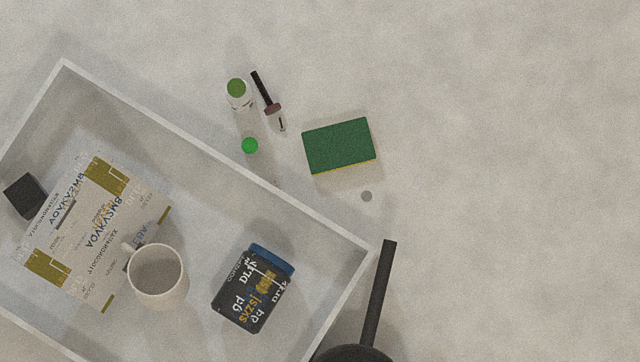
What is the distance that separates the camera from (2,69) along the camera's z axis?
8.680 ft

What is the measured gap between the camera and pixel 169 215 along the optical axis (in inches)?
102.13

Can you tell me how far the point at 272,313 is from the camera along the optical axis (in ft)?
8.41

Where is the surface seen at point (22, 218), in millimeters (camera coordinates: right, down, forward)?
(-488, 61, 2602)

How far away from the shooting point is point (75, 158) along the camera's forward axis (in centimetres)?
248.5

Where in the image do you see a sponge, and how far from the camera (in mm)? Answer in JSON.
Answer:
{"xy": [339, 146], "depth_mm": 2577}

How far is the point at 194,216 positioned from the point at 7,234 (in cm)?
30.7

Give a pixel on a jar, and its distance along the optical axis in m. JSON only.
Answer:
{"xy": [253, 288], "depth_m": 2.481}

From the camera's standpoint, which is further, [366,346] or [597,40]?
[597,40]

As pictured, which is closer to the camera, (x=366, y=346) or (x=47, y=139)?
(x=366, y=346)

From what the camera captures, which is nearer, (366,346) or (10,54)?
(366,346)

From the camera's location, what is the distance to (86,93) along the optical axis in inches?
103.57

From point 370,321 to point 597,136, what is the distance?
1.620ft

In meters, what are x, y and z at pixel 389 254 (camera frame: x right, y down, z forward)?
(0.108, 0.114, 2.452)

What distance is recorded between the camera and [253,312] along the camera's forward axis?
2482mm

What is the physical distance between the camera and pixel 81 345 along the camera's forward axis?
2.57m

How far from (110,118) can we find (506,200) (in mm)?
666

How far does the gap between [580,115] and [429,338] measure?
44.4 centimetres

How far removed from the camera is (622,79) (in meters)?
2.60
